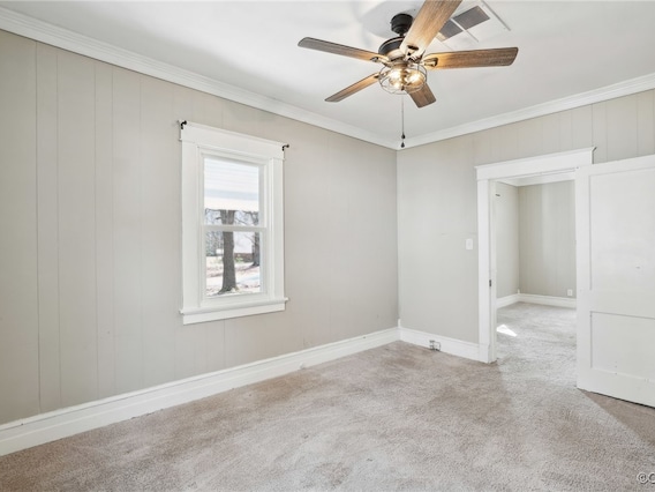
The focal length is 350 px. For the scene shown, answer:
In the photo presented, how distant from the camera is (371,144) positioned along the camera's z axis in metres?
4.52

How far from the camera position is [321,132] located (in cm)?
398

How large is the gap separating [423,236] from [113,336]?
3529 millimetres

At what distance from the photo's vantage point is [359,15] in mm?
2174

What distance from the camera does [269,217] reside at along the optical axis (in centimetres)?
353

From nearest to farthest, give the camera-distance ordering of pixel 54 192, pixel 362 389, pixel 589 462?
pixel 589 462 < pixel 54 192 < pixel 362 389

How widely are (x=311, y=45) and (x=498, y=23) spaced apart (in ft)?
4.13

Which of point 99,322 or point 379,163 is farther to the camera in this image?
point 379,163

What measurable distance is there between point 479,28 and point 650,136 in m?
1.92

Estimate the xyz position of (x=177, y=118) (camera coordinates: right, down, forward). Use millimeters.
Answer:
(-1258, -1071, 2975)

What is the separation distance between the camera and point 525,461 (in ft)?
6.91

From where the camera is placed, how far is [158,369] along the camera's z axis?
286 cm

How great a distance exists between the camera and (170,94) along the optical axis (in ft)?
9.65

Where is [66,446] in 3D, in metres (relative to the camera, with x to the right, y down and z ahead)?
(-1.72, 1.32, 2.37)

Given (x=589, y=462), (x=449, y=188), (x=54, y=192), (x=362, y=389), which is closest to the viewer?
(x=589, y=462)

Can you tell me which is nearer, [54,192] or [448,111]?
[54,192]

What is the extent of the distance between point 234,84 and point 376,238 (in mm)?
2450

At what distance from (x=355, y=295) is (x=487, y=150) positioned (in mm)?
2288

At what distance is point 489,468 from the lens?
205 centimetres

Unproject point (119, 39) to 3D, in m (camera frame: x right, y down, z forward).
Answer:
(-1.47, -1.46, 2.53)

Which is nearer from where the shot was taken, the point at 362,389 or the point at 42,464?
the point at 42,464

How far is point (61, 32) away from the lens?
7.96 ft

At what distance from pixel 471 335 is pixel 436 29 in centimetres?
335
